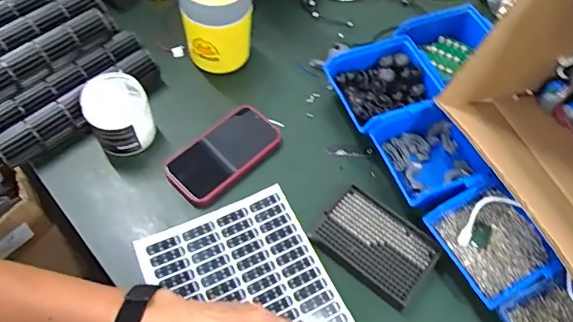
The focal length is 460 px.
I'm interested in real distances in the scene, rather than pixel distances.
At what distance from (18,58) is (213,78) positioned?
25.4cm

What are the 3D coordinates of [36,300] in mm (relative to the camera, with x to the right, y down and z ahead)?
(-222, 124, 411)

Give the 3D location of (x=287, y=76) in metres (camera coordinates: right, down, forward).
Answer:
(0.002, -0.126, 0.694)

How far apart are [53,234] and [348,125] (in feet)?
2.008

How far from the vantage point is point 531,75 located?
61.1 centimetres

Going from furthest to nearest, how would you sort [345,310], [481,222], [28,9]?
[28,9] > [481,222] > [345,310]

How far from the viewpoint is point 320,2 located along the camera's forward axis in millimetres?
791

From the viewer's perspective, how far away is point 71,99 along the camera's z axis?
0.606 meters

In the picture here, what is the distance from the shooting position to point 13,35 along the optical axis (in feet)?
1.998

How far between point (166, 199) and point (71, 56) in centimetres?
23.9

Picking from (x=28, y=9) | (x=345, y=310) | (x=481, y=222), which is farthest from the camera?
(x=28, y=9)

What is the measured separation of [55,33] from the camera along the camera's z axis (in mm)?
612

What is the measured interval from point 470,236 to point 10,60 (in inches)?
23.88

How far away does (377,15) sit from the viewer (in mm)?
787

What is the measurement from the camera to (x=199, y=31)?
61.8 cm

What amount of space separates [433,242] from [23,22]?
1.980ft

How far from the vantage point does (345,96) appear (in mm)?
641

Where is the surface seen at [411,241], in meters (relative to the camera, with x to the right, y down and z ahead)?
(0.149, 0.097, 0.553)

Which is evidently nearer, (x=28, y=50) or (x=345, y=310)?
(x=345, y=310)

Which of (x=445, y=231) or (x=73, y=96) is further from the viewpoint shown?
(x=73, y=96)

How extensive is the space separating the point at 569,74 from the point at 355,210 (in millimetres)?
334

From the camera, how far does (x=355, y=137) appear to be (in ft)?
2.106
